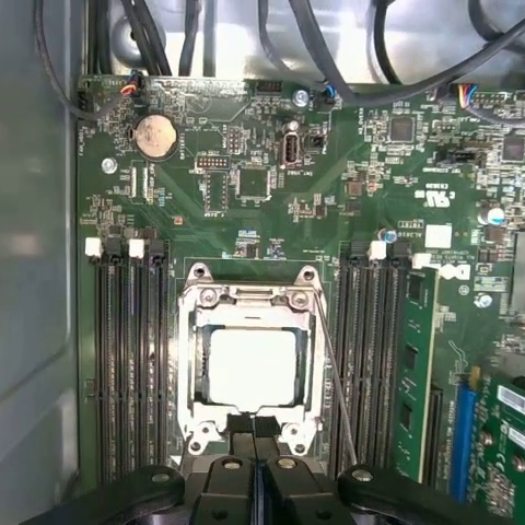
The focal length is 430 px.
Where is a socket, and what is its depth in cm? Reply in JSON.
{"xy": [195, 327], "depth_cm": 22.4}
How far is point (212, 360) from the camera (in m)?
0.22
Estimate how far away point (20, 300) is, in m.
0.17
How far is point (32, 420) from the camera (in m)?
0.18
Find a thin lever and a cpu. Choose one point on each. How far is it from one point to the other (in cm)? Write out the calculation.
Thin lever: at (335, 372), depth ≈ 22.9 cm
Cpu: at (253, 369), depth ≈ 22.3 cm
Difference in the image plane ≈ 4.4 cm
Depth difference = 22.9 - 22.3 = 0.6 cm
Distance = √(difference in the image plane² + depth difference²) = √(4.4² + 0.6²) = 4.4 cm
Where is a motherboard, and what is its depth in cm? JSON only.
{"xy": [240, 174], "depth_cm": 22.1}
